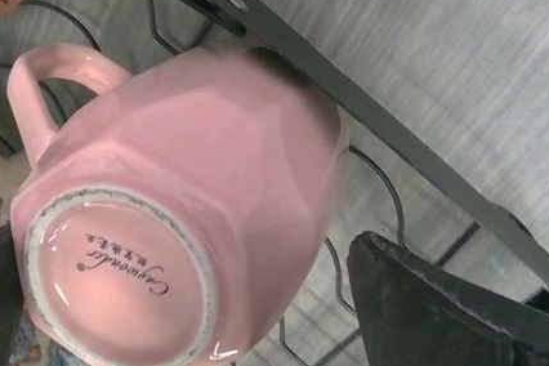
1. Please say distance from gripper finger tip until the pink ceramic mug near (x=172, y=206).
3.6 cm
